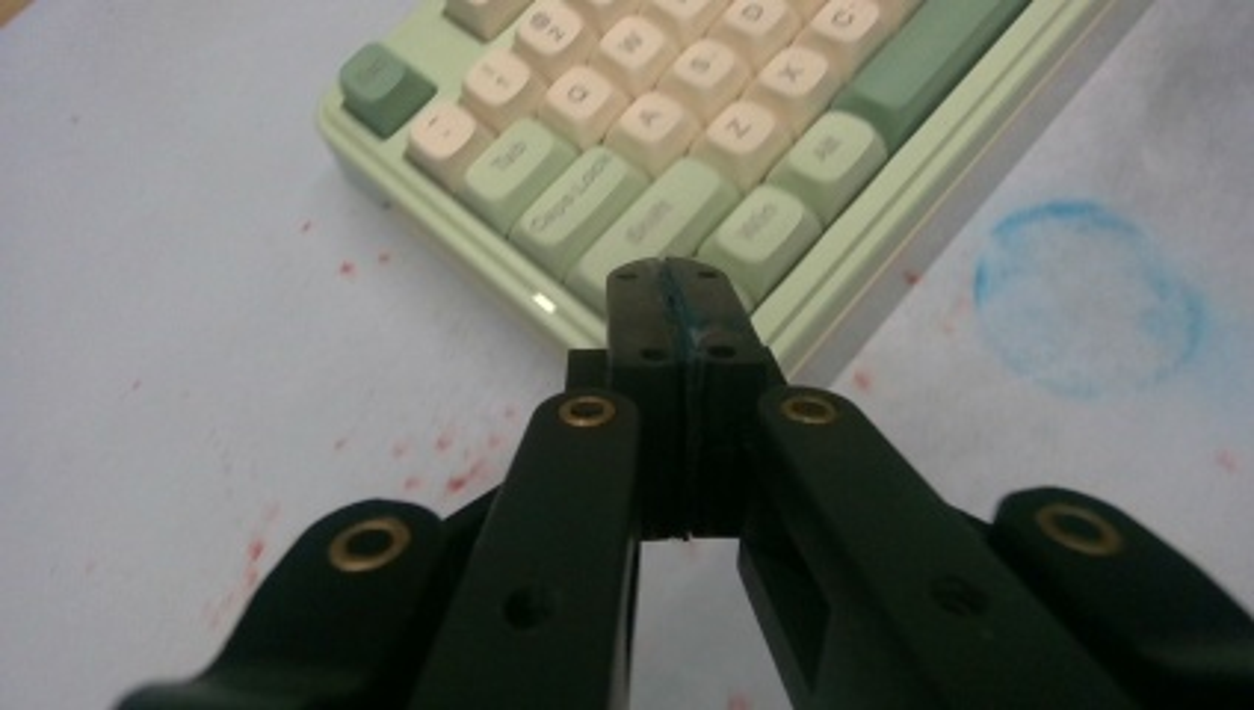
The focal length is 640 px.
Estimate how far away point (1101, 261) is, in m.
0.147
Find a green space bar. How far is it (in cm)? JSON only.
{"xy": [906, 78], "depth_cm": 14.1}
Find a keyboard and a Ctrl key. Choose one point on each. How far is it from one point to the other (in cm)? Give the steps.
Keyboard: pixel (776, 140), depth: about 14.3 cm
Ctrl key: pixel (385, 90), depth: about 15.9 cm
Offset across the image: about 9.6 cm
Depth offset = 15.9 - 14.3 = 1.6 cm
Straight-line distance = sqrt(offset across the image^2 + depth offset^2) = sqrt(9.6^2 + 1.6^2) = 9.7 cm
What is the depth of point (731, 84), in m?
0.150
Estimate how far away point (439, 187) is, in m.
0.158
